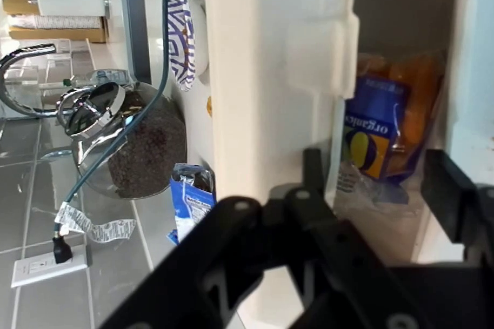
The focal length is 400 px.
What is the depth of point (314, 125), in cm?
16.3
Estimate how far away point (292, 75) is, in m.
0.154
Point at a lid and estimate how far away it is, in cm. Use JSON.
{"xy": [99, 103], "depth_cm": 74.0}
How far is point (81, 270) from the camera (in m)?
0.711
